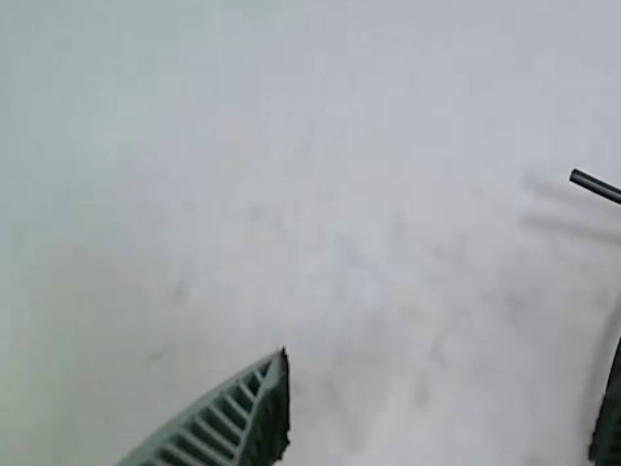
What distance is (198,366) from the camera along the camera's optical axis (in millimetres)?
188

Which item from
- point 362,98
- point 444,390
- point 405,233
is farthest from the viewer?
point 362,98

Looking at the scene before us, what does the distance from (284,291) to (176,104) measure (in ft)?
0.285

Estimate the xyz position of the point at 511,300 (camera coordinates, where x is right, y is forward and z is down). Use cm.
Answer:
(6.3, 18.6, 2.1)

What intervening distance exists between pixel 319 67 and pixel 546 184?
93mm

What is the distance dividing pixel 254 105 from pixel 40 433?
133 mm

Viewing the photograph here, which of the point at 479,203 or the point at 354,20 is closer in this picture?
the point at 479,203

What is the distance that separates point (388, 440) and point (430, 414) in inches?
0.58

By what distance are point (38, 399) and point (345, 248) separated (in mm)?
109

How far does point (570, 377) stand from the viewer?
0.575ft

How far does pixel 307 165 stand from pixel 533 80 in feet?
0.284

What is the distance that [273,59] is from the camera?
0.764ft

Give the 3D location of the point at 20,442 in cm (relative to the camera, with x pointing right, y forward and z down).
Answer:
(-8.9, 18.3, 6.5)

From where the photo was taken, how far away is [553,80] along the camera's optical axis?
0.216 metres

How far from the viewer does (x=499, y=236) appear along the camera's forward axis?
195 mm

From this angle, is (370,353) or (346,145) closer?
(370,353)

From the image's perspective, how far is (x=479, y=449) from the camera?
0.170 m

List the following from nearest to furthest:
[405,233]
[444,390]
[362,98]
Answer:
[444,390], [405,233], [362,98]

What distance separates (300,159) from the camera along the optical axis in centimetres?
21.4

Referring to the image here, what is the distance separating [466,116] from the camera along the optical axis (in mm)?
215

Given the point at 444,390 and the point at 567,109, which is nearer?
the point at 444,390

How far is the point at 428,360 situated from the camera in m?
0.182

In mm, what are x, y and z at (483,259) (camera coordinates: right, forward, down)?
(56, 193, 9)
